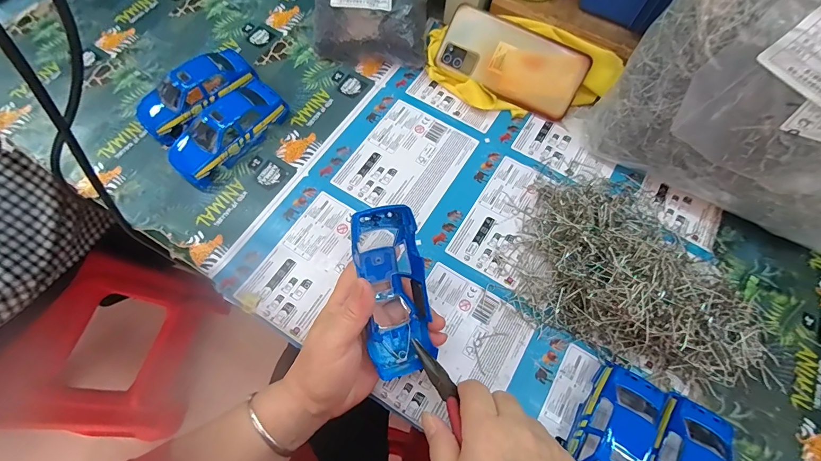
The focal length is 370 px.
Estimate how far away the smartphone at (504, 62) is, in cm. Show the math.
Edge pixels: (445, 32), (578, 89)
Actual span across the view ~ 16.6 cm
Span in the image = sqrt((578 - 445)**2 + (89 - 32)**2) = 145 px
Depth = focal length * actual span / span in the image = 370 * 16.6 / 145 = 42.4 cm
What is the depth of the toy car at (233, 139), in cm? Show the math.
Edge pixels: (177, 172), (271, 88)
Actual span across the view ~ 13.3 cm
Span in the image = sqrt((271 - 177)**2 + (172 - 88)**2) = 126 px
Depth = focal length * actual span / span in the image = 370 * 13.3 / 126 = 39.1 cm
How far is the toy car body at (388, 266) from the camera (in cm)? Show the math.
Edge pixels: (380, 206), (407, 374)
Actual span across the view ~ 14.1 cm
Span in the image = sqrt((407 - 380)**2 + (374 - 206)**2) = 170 px
Depth = focal length * actual span / span in the image = 370 * 14.1 / 170 = 30.7 cm
